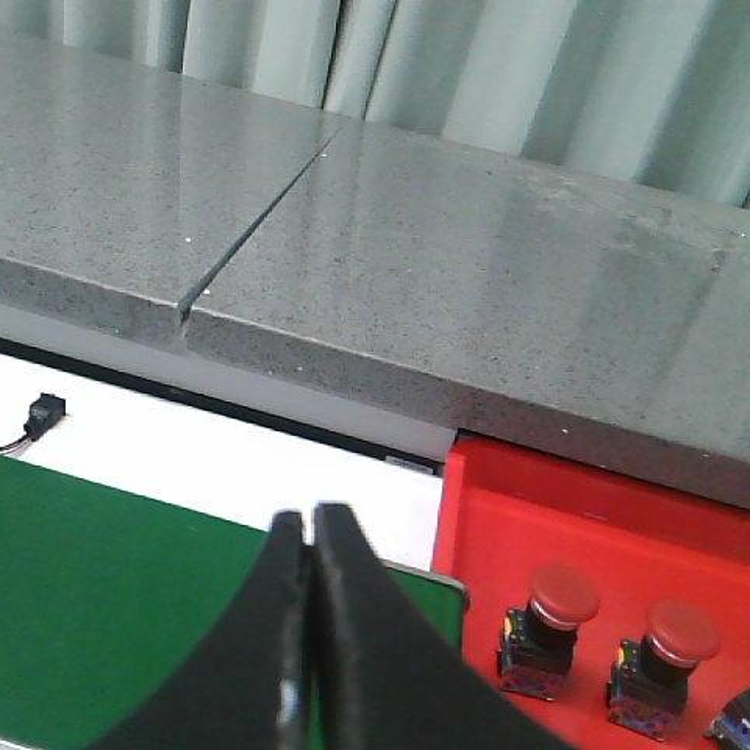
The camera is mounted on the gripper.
Check whether the round red button cap @ (680, 628) sits less than 48 centimetres away from the jaw tips.
Yes

